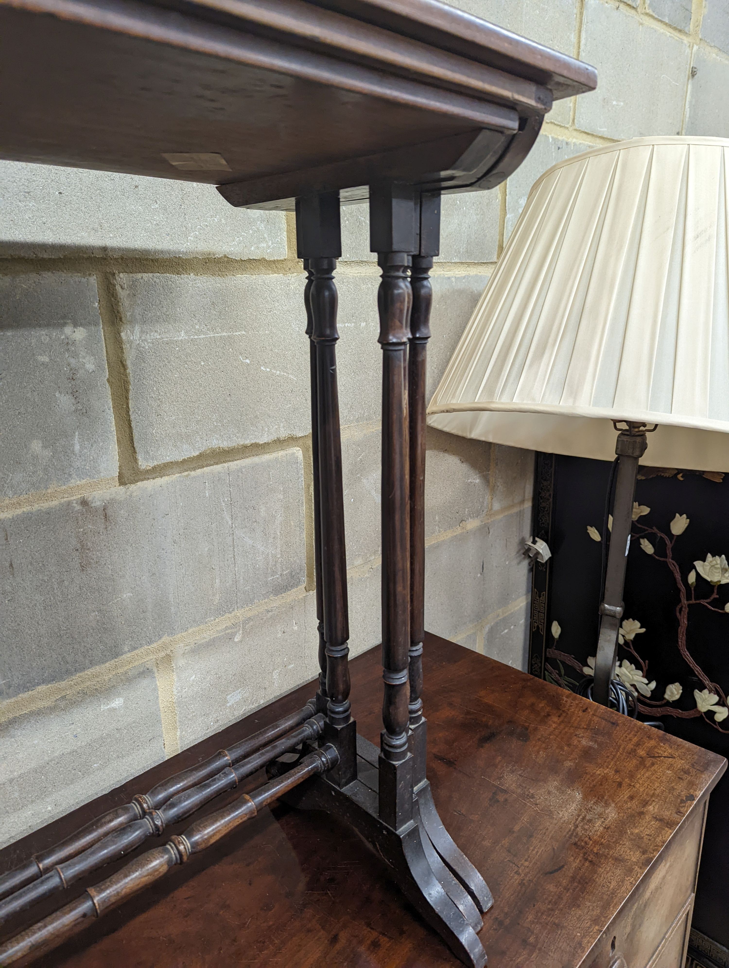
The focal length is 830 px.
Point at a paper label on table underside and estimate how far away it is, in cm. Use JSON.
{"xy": [197, 161], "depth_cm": 60.8}
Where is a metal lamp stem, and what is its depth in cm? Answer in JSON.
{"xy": [618, 557], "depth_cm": 105.0}
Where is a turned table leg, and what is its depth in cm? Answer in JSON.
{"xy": [417, 565], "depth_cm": 74.5}
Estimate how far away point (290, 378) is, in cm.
96.3
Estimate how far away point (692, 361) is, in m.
0.775
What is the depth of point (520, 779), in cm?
86.1
